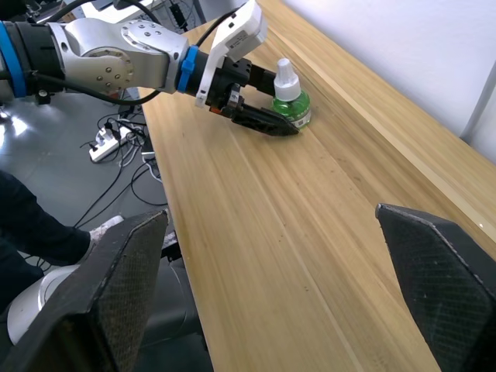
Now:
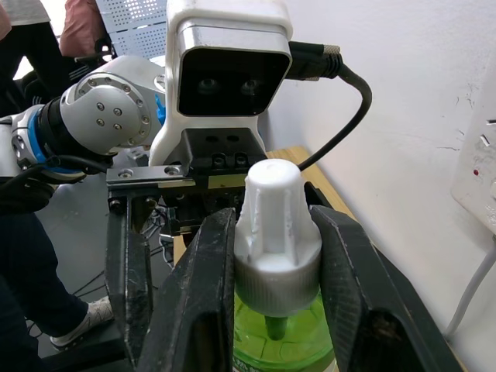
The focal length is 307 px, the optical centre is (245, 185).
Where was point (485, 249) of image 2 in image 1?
out of view
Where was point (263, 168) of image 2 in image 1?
moved
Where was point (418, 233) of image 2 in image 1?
[425, 27]
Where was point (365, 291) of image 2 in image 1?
on the gripper
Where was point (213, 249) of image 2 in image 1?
on the gripper
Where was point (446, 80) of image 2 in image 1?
out of view
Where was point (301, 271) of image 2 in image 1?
moved
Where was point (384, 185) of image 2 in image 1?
out of view
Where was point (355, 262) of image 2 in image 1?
on the gripper
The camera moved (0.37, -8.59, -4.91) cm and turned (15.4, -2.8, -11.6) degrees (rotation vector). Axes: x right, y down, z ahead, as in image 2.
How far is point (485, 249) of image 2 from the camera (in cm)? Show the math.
Match in image 1: out of view, so can't triangulate
Estimated depth ≈ 25.3 cm
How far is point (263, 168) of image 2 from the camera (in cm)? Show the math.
Match in image 1: it moved, so can't triangulate
Estimated depth ≈ 8.0 cm
